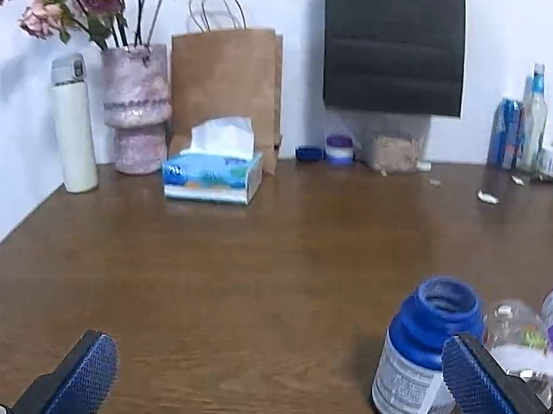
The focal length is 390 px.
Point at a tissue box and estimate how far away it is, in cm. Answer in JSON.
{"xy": [209, 178], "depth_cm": 55.9}
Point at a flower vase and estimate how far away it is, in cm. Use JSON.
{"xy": [136, 82], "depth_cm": 61.1}
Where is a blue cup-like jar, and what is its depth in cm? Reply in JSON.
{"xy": [411, 395], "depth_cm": 21.6}
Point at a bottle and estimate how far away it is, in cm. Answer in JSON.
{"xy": [536, 110], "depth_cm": 73.8}
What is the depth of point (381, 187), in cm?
65.4
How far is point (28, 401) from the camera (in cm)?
6.6
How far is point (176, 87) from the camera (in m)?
0.694
